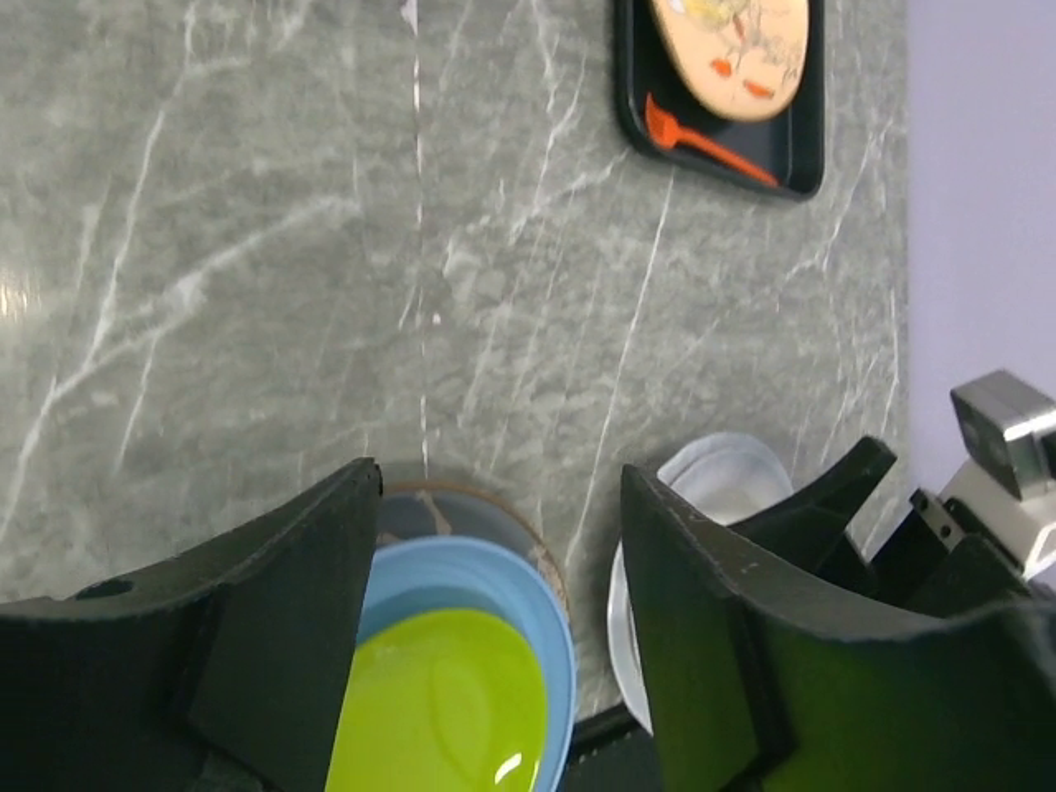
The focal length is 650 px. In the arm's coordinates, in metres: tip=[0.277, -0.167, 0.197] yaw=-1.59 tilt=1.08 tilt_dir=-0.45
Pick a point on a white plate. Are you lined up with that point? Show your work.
White plate: pixel (728, 474)
Where the gripper would land if it went straight down: (262, 450)
Error right in the image ≈ 0.291 m
Error up in the image ≈ -0.017 m
Image right, in the arm's axes = (cos(yaw), sin(yaw)) = (cos(-1.59), sin(-1.59)) = (-0.019, -1.000)
Image up, in the arm's axes = (-sin(yaw), cos(yaw)) = (1.000, -0.019)
Move = error right * image right + error up * image up = 0.291 * (-0.019, -1.000) + (-0.017) * (1.000, -0.019) = (-0.023, -0.291) m
New position = tip + move = (0.277, -0.167) + (-0.023, -0.291) = (0.254, -0.458) m
Length of the move = sqrt((-0.023)^2 + (-0.291)^2) = 0.292 m
Lined up (within 0.02 m)? 0.292 >= 0.02, so no
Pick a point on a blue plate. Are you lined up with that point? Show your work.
Blue plate: pixel (431, 573)
Where the gripper would land if it went straight down: (262, 450)
Error right in the image ≈ 0.069 m
Error up in the image ≈ -0.058 m
Image right, in the arm's axes = (cos(yaw), sin(yaw)) = (cos(-1.59), sin(-1.59)) = (-0.019, -1.000)
Image up, in the arm's axes = (-sin(yaw), cos(yaw)) = (1.000, -0.019)
Move = error right * image right + error up * image up = 0.069 * (-0.019, -1.000) + (-0.058) * (1.000, -0.019) = (-0.059, -0.068) m
New position = tip + move = (0.277, -0.167) + (-0.059, -0.068) = (0.218, -0.235) m
Length of the move = sqrt((-0.059)^2 + (-0.068)^2) = 0.090 m
Lined up (within 0.02 m)? 0.090 >= 0.02, so no
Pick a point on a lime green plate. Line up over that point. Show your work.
Lime green plate: pixel (446, 697)
Where the gripper would land if it went straight down: (262, 450)
Error right in the image ≈ 0.078 m
Error up in the image ≈ -0.119 m
Image right, in the arm's axes = (cos(yaw), sin(yaw)) = (cos(-1.59), sin(-1.59)) = (-0.019, -1.000)
Image up, in the arm's axes = (-sin(yaw), cos(yaw)) = (1.000, -0.019)
Move = error right * image right + error up * image up = 0.078 * (-0.019, -1.000) + (-0.119) * (1.000, -0.019) = (-0.120, -0.076) m
New position = tip + move = (0.277, -0.167) + (-0.120, -0.076) = (0.157, -0.243) m
Length of the move = sqrt((-0.120)^2 + (-0.076)^2) = 0.142 m
Lined up to begin with (within 0.02 m)? 0.142 >= 0.02, so no
